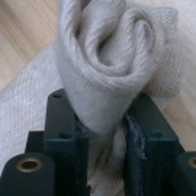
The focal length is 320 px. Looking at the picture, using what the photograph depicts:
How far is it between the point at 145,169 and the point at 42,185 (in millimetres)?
25

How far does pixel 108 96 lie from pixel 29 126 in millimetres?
35

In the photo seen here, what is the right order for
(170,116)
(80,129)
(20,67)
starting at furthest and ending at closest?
(20,67), (170,116), (80,129)

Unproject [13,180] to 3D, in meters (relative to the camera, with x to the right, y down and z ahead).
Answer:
(-0.017, 0.017, 0.062)

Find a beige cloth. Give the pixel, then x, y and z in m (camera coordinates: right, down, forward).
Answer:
(111, 48), at (0.003, -0.012, 0.078)

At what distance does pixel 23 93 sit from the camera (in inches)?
3.98

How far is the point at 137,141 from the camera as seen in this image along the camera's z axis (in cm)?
7.7

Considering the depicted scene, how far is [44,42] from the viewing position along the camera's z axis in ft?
0.514

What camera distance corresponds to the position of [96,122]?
82mm

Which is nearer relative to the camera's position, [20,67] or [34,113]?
[34,113]

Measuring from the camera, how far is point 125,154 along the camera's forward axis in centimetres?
9.0

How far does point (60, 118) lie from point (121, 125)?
0.018m

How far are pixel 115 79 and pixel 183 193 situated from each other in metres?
0.028

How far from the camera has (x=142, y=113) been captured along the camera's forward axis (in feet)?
0.281

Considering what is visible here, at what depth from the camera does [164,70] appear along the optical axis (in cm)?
9.9

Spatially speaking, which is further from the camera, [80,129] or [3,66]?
[3,66]

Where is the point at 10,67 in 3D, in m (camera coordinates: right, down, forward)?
(-0.045, -0.016, 0.157)

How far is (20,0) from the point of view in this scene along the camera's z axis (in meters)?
0.169
